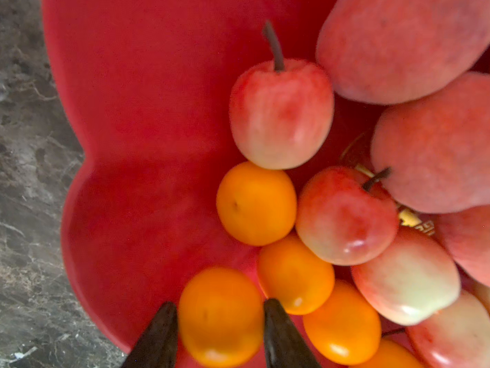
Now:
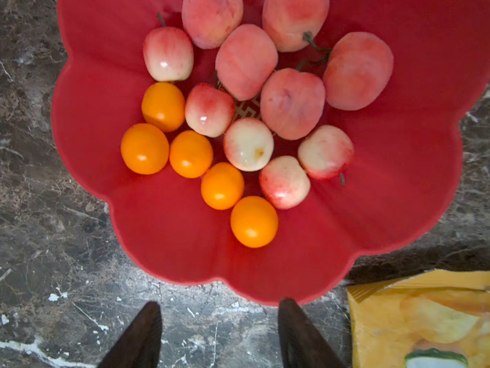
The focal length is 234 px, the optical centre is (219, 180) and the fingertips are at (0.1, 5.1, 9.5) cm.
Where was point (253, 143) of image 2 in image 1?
[425, 291]
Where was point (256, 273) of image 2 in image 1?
out of view
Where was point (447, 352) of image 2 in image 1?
out of view
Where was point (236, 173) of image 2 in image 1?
[373, 317]
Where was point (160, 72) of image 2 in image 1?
[266, 154]
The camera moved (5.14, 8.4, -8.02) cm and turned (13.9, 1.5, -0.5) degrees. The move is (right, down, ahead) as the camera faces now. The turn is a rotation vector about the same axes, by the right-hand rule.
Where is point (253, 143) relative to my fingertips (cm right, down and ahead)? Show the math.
Same point in image 1: (425, 291)
Lens distortion: small
Without the rotation = (425, 291) rotated by (-13.9, -1.5, 0.5) degrees = (446, 369)
Disparity in y = 369 - 143 = 226 px
Pixels from centre = 369 - 180 = 189 px
Depth = (focal length × move down - pixels from centre × move ahead) / disparity = (234 × 8.4 - 189 × (-8.02)) / 226 = (1965.6 - (-1515.78)) / 226 = 3481.38 / 226 = 15.4 cm
Right of the camera = (x - centre x) × depth / focal length = (253 - 219) × 15.4 / 234 = 2.2 cm
Down from the camera = (y - centre y) × depth / focal length = (143 - 180) × 15.4 / 234 = -2.4 cm
From the fingertips = (right, down, depth) - fingertips = (2.2, -2.4, 15.4) - (0.1, 5.1, 9.5) = (2.1, -7.5, 5.9) cm
If I closed now, would that point be between the fingertips? no
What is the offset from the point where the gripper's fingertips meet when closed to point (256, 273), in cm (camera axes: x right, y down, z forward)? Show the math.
Same point in image 1: out of view, so can't triangulate
Depth ≈ 15.7 cm
Right of the camera ≈ 2.5 cm
Down from the camera ≈ 5.8 cm
From the fingertips = (right, down, depth) - fingertips = (2.5, 5.8, 15.7) - (0.1, 5.1, 9.5) = (2.4, 0.7, 6.2) cm
If I closed now, would that point be between the fingertips? no
